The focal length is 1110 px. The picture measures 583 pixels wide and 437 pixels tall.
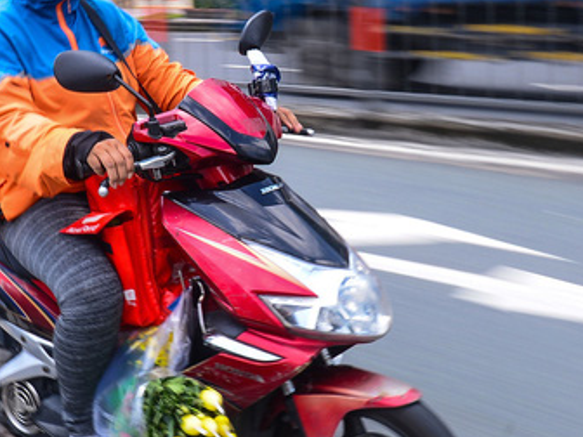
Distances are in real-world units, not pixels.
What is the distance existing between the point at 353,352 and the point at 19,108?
1859 millimetres

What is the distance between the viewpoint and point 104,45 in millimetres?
3294

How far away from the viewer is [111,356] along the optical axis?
2.97m

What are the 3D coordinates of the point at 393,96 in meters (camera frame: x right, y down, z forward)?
(0.79, -0.95, 8.57)

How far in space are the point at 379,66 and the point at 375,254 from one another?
3527mm

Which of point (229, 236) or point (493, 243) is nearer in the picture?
point (229, 236)

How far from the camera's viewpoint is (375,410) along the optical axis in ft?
8.35

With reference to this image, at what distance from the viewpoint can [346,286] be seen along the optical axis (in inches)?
101

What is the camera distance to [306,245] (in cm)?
263

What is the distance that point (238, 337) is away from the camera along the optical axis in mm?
2620

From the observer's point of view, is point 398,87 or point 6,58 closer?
point 6,58

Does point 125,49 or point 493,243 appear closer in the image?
point 125,49

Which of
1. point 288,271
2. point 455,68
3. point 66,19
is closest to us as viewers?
point 288,271

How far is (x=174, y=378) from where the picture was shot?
8.88 ft

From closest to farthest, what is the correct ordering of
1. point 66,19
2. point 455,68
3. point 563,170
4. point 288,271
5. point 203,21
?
1. point 288,271
2. point 66,19
3. point 563,170
4. point 455,68
5. point 203,21

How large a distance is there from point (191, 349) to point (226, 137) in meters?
0.55

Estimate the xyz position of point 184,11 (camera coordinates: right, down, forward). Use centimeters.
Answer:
(-97, -188, 999)

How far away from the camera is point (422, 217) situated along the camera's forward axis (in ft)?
20.1

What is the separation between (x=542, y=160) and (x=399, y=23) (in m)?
1.77

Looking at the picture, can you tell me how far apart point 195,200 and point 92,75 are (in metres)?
0.44

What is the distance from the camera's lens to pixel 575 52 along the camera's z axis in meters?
7.67

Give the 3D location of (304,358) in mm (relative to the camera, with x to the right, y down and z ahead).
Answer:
(30, 317, 2523)

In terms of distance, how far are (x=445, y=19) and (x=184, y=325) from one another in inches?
231
